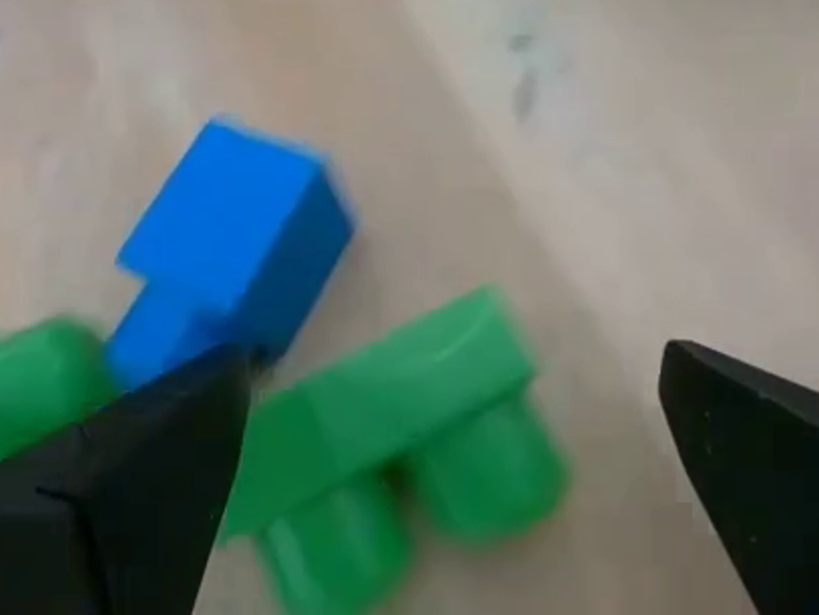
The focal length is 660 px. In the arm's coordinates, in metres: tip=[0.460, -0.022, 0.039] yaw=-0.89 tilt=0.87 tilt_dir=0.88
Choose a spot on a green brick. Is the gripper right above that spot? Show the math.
Green brick: at (418, 419)
Spot straight below the gripper: (453, 369)
Offset right in the image ≈ -0.004 m
Offset up in the image ≈ -0.010 m
Image right, in the arm's axes = (cos(yaw), sin(yaw)) = (cos(-0.89), sin(-0.89)) = (0.629, -0.777)
Image up, in the arm's axes = (-sin(yaw), cos(yaw)) = (0.777, 0.629)
Move = offset right × image right + offset up × image up = -0.004 × (0.629, -0.777) + (-0.010) × (0.777, 0.629) = (-0.010, -0.003) m
New position = tip + move = (0.460, -0.022) + (-0.010, -0.003) = (0.450, -0.025) m
Distance to move = √((-0.010)² + (-0.003)²) = 0.010 m
Lined up (within 0.02 m)? 0.010 < 0.02, so yes
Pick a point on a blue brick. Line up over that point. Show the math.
Blue brick: at (237, 242)
Spot straight below the gripper: (453, 369)
Offset right in the image ≈ -0.035 m
Offset up in the image ≈ 0.022 m
Image right, in the arm's axes = (cos(yaw), sin(yaw)) = (cos(-0.89), sin(-0.89)) = (0.629, -0.777)
Image up, in the arm's axes = (-sin(yaw), cos(yaw)) = (0.777, 0.629)
Move = offset right × image right + offset up × image up = -0.035 × (0.629, -0.777) + 0.022 × (0.777, 0.629) = (-0.005, 0.041) m
New position = tip + move = (0.460, -0.022) + (-0.005, 0.041) = (0.455, 0.019) m
Distance to move = √((-0.005)² + 0.041²) = 0.041 m
Already lined up (within 0.02 m)? 0.041 ≥ 0.02, so no
